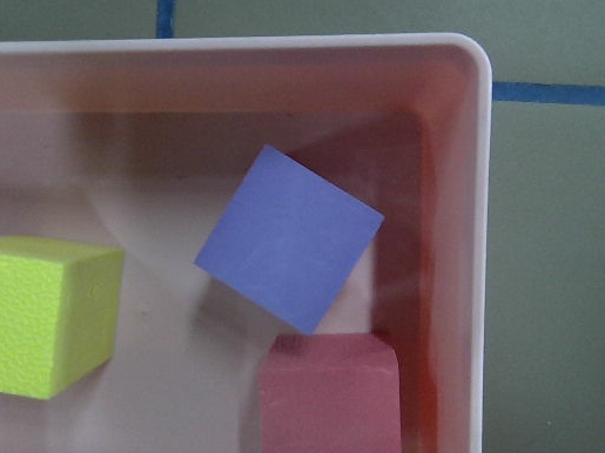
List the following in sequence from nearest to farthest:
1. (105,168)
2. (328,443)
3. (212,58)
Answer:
1. (212,58)
2. (328,443)
3. (105,168)

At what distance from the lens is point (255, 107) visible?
284 mm

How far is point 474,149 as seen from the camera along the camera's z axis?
7.43 inches

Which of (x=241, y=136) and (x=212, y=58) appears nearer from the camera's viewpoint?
(x=212, y=58)

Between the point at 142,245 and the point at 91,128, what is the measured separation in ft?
0.233

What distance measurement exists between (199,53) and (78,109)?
134 millimetres

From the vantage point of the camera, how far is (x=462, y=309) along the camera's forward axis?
205 mm

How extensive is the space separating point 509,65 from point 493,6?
0.032m

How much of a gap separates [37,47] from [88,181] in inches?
4.52

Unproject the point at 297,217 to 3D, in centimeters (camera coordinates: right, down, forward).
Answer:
(-0.2, -0.4, 23.3)

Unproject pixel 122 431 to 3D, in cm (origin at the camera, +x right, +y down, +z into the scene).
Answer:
(-10.0, 11.5, 31.1)

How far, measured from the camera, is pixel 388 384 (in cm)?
23.4

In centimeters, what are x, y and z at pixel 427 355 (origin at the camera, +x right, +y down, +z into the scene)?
(6.4, 6.6, 28.0)

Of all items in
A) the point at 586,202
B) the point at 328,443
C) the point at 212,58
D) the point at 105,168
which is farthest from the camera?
the point at 105,168

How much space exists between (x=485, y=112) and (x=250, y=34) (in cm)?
15.6

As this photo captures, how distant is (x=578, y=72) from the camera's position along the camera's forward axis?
276 mm

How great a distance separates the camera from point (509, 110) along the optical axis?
281 millimetres

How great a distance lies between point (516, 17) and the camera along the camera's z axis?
0.278 metres

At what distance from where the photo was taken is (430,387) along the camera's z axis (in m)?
0.270

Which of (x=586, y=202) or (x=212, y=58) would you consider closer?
(x=212, y=58)

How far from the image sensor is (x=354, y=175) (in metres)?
0.289

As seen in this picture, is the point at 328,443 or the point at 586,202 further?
the point at 586,202

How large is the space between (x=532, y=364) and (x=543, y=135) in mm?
122
